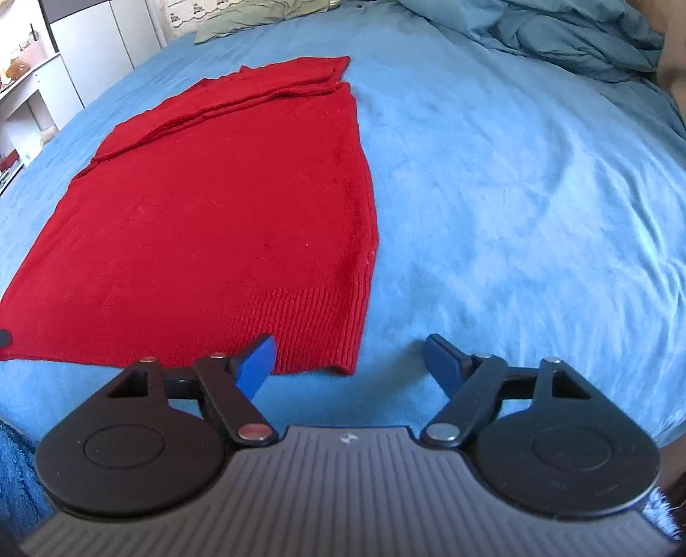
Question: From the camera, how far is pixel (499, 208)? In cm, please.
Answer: That's 19.8 cm.

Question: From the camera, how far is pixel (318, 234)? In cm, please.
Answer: That's 20.5 cm.

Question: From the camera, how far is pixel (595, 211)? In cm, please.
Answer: That's 18.6 cm.

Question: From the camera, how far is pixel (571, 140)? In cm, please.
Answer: That's 24.6 cm.

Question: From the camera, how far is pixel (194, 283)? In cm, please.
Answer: That's 19.3 cm.

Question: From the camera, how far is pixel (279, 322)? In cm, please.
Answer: That's 16.8 cm.

